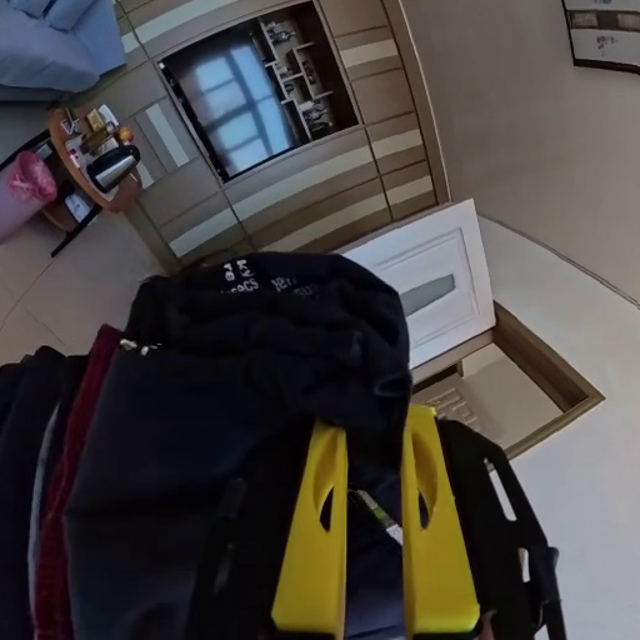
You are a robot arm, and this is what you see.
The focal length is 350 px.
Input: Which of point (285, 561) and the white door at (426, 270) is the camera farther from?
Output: The white door at (426, 270)
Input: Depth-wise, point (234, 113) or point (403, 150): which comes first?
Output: Point (234, 113)
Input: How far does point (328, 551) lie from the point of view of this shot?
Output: Approximately 0.06 meters
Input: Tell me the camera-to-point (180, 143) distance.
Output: Approximately 2.65 meters
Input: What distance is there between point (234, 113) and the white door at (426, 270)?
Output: Approximately 2.14 meters
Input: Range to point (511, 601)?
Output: Approximately 0.05 meters
